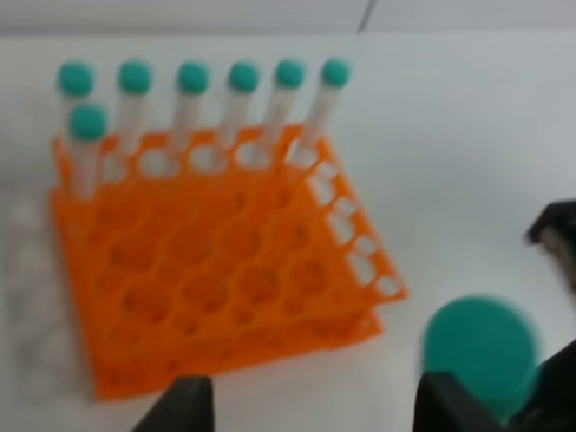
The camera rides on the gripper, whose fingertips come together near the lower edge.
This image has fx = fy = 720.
Q1. Is the orange test tube rack seen at (208, 269) right of the gripper or left of it?
(1) right (2) left
A1. 2

Q2. please estimate depth for the orange test tube rack seen at (208, 269)
(1) 223 mm (2) 438 mm (3) 113 mm (4) 861 mm
A2. 2

